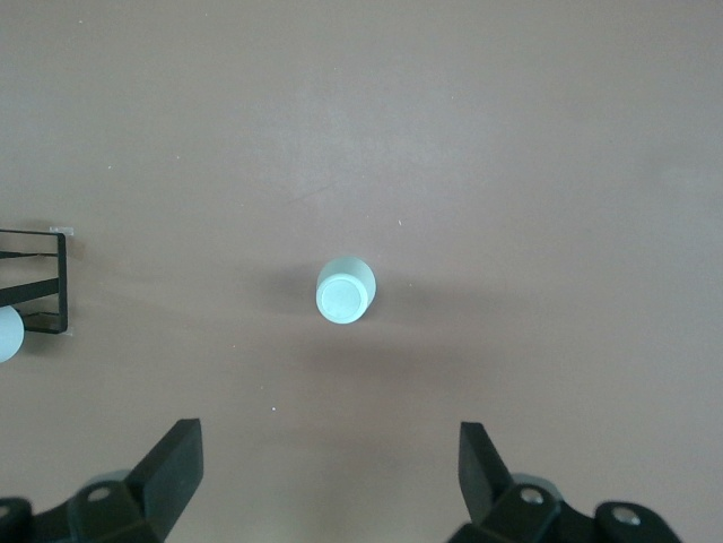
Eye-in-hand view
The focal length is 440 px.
**Question:** For this image, is the spot at (x=536, y=441) less than 1100mm away from the camera?
**Answer:** yes

**Question:** What's the camera depth reading for the spot at (x=279, y=43)? I need it in mm.
**Answer:** 514

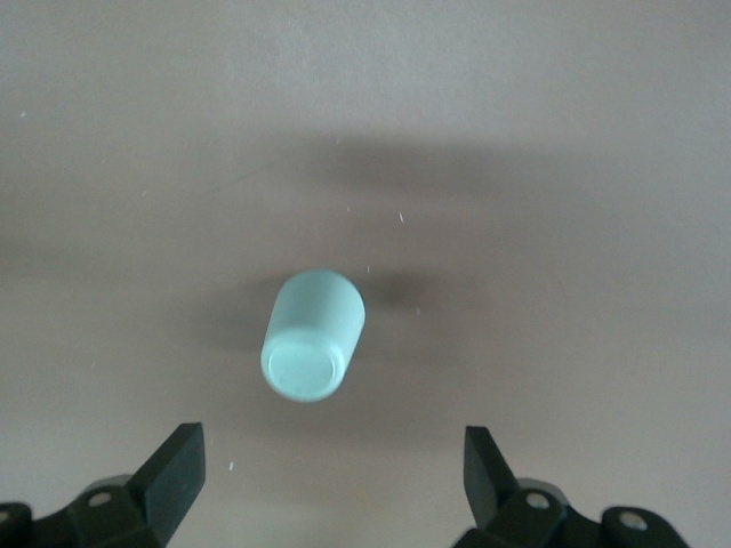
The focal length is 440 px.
**Question:** For this image, is the spot at (x=705, y=72) less than 600mm away from the camera?
**Answer:** yes

**Question:** What's the camera depth reading for the spot at (x=657, y=320)? I need it in mm.
**Answer:** 355

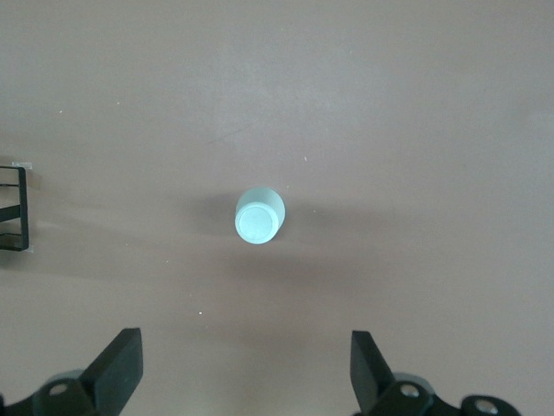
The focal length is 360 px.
**Question:** For this image, is the spot at (x=77, y=161) less than 300mm away from the camera?
**Answer:** no

**Question:** What's the camera depth reading for the spot at (x=82, y=95)? I need it in mm.
**Answer:** 514

